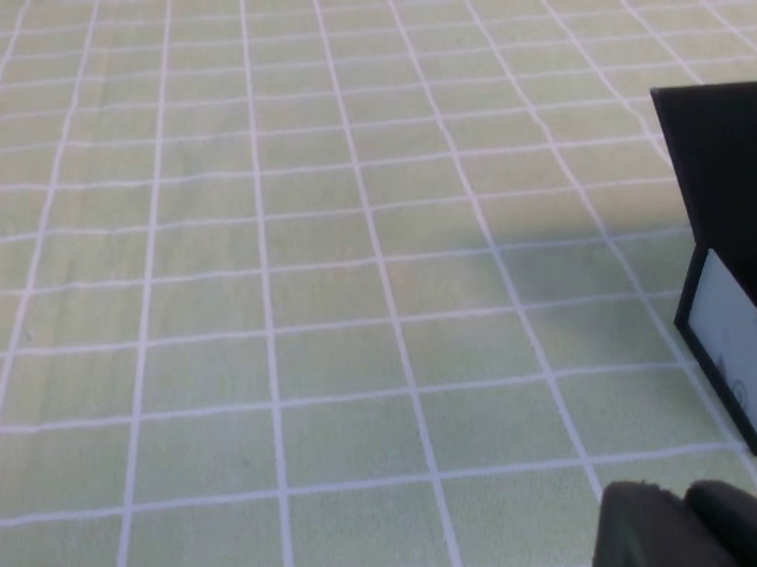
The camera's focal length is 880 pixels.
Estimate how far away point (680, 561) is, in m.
0.089
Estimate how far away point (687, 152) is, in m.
0.292
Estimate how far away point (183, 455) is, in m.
0.300
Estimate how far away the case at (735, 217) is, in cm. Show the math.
Actual size: about 12.1 cm
Edge pixels: (726, 85), (753, 452)
Size in the image = sqrt((753 - 726)^2 + (452 - 85)^2) = 368 px
Depth = focal length * actual size / size in the image = 880 * 12.1 / 368 = 28.9 cm
